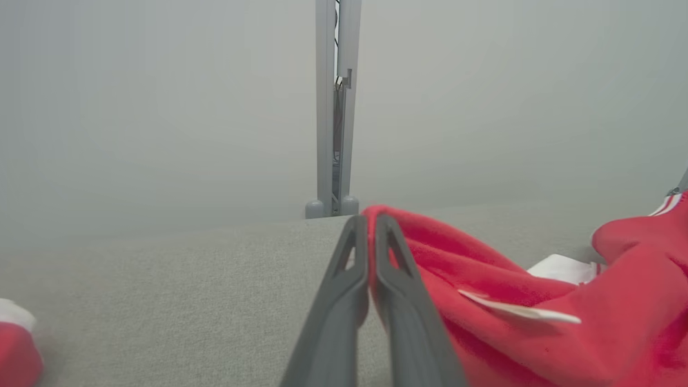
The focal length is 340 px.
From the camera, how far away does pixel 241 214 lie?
0.661 meters

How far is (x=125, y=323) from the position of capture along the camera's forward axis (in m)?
0.268

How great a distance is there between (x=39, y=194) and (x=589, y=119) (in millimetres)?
1077

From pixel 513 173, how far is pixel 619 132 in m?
0.302

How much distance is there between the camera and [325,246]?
1.188ft

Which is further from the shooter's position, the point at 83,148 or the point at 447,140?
the point at 447,140

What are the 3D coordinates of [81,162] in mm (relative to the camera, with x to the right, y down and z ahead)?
(-408, -49, 551)

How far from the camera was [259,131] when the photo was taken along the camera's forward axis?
23.17 inches

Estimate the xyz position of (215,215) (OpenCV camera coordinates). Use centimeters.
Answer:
(-23.6, 4.1, 65.1)

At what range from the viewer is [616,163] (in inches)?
32.07

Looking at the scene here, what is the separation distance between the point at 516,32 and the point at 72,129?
0.757 meters

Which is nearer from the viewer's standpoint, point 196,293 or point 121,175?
point 196,293

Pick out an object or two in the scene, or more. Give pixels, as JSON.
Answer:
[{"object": "garment", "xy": [556, 323]}]

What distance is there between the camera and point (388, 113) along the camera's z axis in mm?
625

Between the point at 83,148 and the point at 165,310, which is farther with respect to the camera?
the point at 83,148

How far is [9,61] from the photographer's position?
46.1 cm

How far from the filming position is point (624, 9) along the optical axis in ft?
1.968

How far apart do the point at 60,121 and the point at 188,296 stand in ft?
1.344
